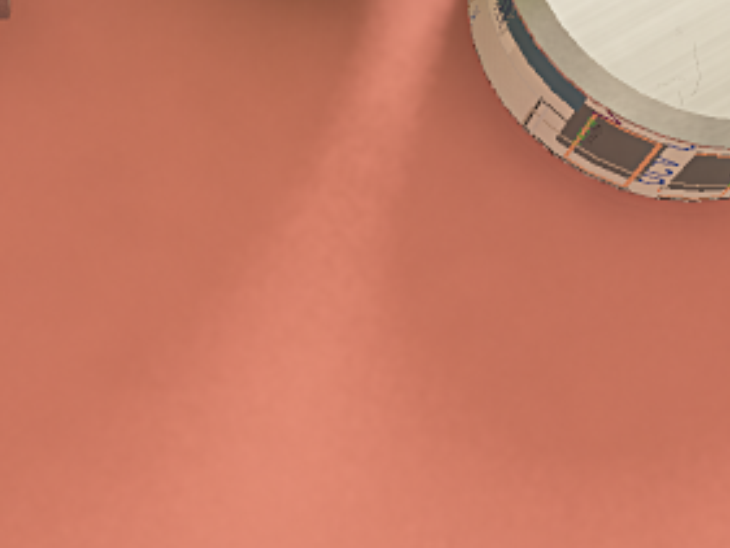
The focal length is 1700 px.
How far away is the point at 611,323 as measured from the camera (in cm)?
35.0

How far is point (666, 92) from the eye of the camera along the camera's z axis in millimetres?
329

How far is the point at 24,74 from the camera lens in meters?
0.346

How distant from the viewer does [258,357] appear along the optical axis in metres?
0.334

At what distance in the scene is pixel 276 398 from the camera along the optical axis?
332 mm

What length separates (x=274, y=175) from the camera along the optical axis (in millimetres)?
348

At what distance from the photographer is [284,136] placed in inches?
13.82

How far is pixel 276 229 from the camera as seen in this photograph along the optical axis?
0.344 metres
